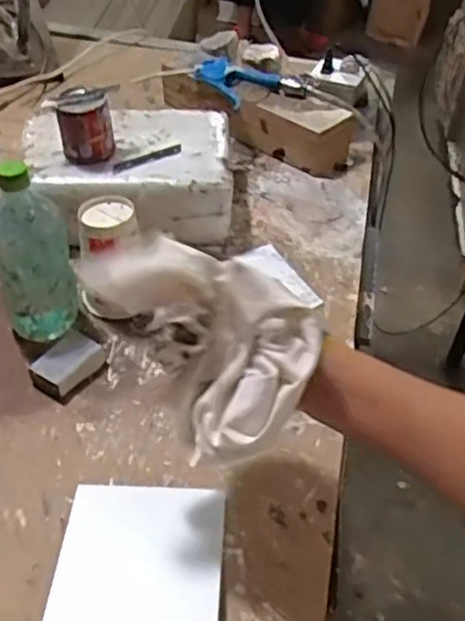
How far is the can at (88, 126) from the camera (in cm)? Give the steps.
Edge pixels: (84, 86), (84, 165)
True size: about 9.9 cm
Apparent size = 165 - 86 = 79 px
Focal length: about 700 px
Distance from the camera = focal length * true size / apparent size = 700 * 9.9 / 79 = 87.7 cm
